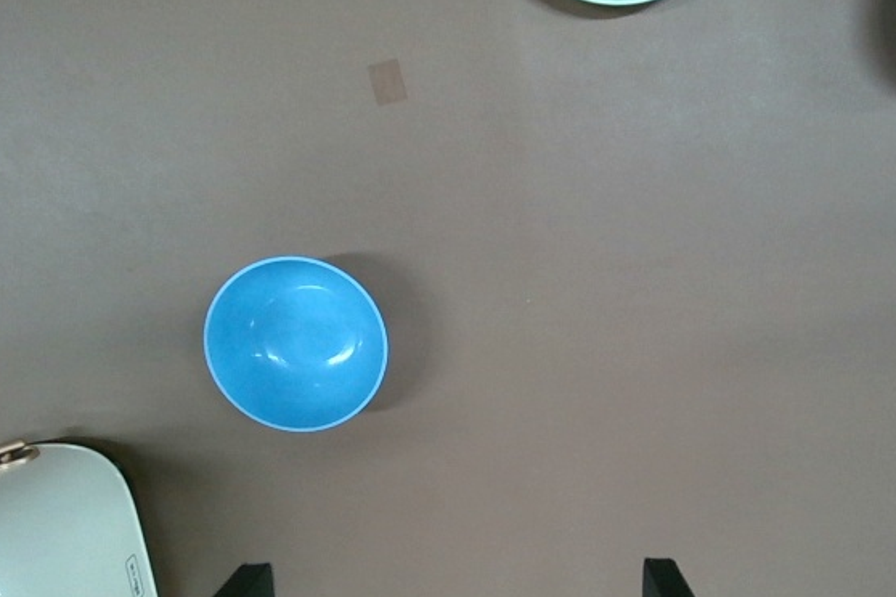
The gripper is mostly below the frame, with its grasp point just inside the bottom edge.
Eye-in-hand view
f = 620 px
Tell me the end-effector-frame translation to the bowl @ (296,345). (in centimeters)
It needs 15.6 centimetres left, 2.6 centimetres up and 34.1 centimetres forward.
